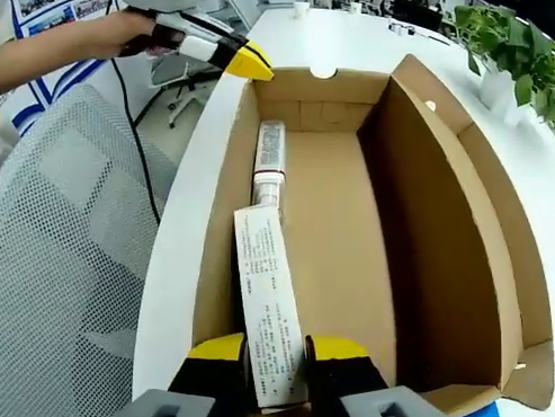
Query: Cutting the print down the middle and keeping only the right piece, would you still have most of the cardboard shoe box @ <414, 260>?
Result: yes
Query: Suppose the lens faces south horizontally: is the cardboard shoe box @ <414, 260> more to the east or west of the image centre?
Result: west
